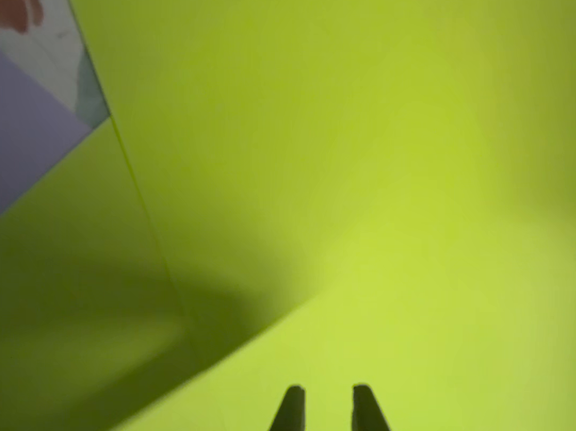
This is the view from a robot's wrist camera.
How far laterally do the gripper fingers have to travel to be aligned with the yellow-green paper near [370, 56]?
1.4 cm right

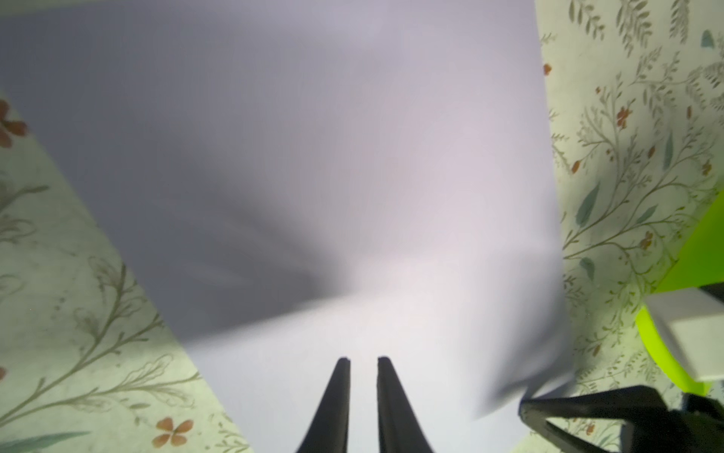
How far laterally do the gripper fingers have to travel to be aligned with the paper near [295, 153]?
2.7 cm left

